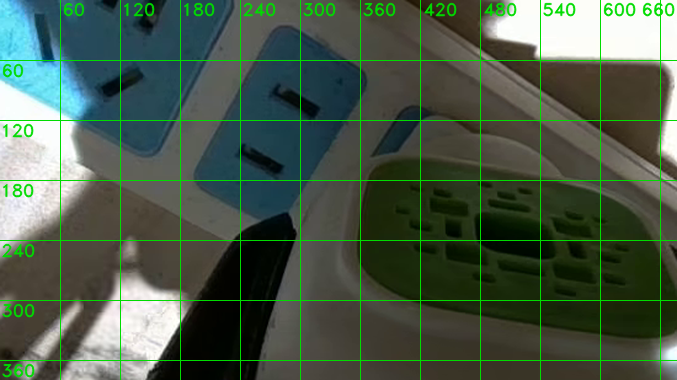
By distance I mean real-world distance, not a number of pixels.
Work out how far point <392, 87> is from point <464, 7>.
3.7 cm
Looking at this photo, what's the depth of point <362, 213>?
8.8 cm
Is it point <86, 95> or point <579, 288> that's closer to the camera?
point <579, 288>
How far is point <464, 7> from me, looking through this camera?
15.7 cm
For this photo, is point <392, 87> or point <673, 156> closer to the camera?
point <392, 87>
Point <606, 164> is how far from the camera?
14.4 cm
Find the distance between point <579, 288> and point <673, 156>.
10.3 cm
